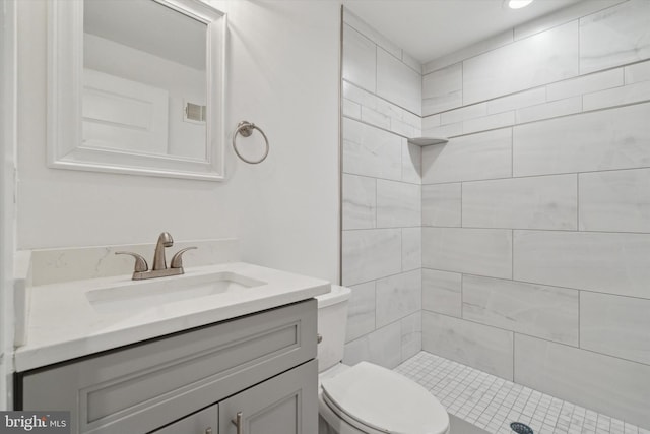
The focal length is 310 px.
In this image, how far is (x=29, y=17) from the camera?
90 cm

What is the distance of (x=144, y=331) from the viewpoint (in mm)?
564

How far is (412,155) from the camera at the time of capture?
242 cm

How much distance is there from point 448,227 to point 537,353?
0.95m

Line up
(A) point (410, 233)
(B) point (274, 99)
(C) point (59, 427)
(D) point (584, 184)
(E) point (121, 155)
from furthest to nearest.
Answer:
(A) point (410, 233), (D) point (584, 184), (B) point (274, 99), (E) point (121, 155), (C) point (59, 427)

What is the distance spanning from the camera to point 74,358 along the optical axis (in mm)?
505

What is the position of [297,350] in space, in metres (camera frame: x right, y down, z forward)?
(-0.08, 0.36, 0.84)

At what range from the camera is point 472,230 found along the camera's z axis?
2199mm

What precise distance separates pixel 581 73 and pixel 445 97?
812 mm

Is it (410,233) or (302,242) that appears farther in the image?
(410,233)

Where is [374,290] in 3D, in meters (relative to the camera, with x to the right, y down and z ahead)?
(0.32, 0.48, 2.03)

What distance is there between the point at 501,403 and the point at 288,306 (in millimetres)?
1722

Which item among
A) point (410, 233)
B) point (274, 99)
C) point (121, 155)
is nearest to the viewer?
point (121, 155)

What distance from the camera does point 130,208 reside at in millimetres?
1069

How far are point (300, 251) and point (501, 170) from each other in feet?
4.84

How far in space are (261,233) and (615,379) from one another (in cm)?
204

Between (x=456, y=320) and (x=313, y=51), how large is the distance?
80.3 inches

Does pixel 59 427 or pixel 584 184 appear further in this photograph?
pixel 584 184

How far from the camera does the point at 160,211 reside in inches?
44.7

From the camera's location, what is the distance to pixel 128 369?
1.83ft

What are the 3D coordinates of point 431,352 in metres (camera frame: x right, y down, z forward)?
(0.83, 1.05, 2.42)

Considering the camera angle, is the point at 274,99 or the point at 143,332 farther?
the point at 274,99

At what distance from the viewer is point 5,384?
37 cm
